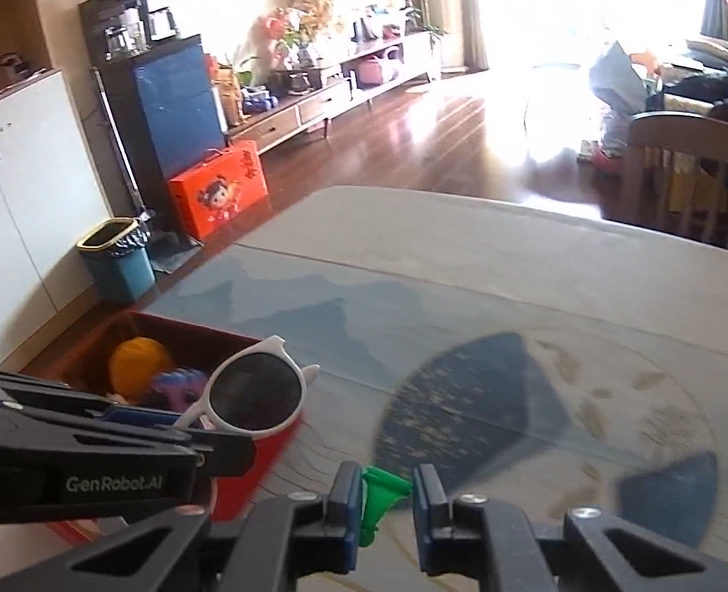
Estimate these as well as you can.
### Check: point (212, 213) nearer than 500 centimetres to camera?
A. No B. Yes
B

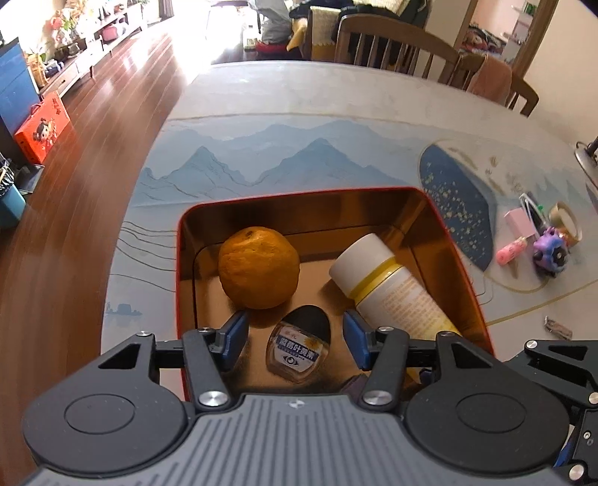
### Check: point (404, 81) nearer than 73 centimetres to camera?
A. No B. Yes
B

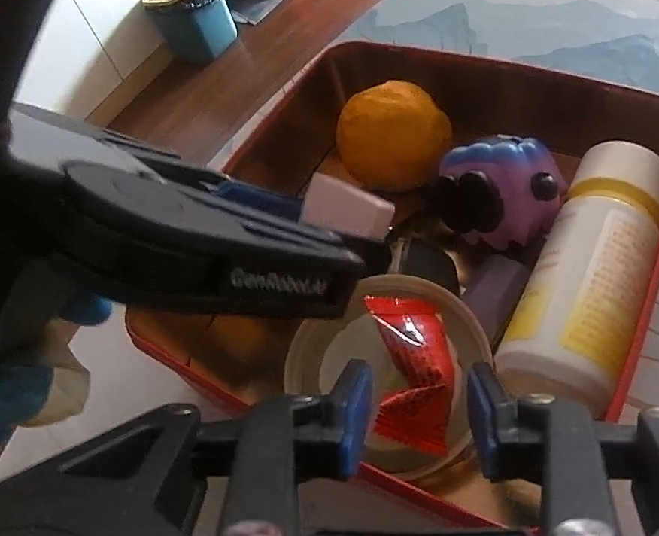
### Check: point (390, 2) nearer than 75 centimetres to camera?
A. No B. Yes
B

